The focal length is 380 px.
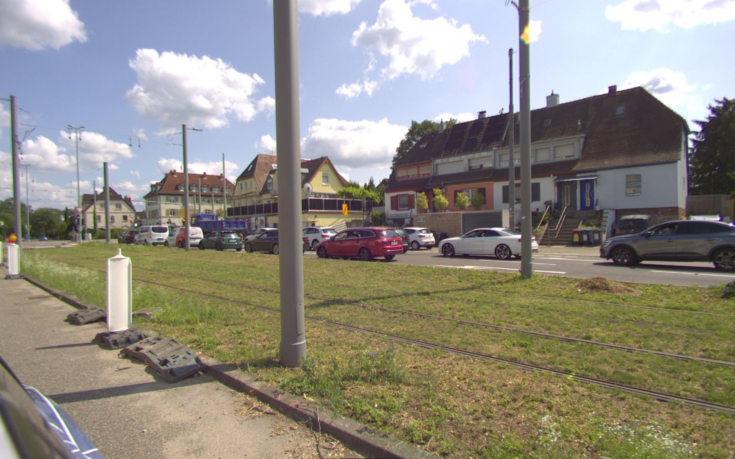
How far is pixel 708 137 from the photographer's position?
53301mm

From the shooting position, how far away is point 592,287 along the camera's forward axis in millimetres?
8693

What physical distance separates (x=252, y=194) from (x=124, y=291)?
4882 centimetres

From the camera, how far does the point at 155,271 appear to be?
16.2 metres

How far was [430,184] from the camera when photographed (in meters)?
34.7

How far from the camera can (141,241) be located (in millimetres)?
37310

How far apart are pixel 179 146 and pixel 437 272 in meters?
21.7

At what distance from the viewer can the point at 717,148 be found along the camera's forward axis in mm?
55202

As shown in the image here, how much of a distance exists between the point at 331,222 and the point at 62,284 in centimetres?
2964

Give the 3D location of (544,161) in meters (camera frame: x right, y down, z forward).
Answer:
(13.79, -4.85, 28.81)

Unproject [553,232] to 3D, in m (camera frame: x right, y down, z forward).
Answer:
(12.22, 0.28, 24.38)

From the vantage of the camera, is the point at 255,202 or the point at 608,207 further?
the point at 255,202

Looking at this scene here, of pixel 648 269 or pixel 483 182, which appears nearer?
pixel 648 269

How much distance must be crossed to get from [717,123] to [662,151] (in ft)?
148

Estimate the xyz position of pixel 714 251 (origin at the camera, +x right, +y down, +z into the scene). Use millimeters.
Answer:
(10749, 690, 11653)

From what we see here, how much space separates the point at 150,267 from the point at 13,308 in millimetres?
10060

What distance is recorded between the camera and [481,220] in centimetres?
2594

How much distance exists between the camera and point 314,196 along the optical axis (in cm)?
4518

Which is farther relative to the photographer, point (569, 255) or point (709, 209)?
point (709, 209)

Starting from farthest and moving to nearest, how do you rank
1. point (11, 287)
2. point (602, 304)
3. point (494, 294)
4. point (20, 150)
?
point (20, 150) → point (11, 287) → point (494, 294) → point (602, 304)

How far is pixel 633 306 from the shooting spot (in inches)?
285

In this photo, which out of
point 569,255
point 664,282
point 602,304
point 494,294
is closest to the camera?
point 602,304

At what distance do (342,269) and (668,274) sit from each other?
10.1 m
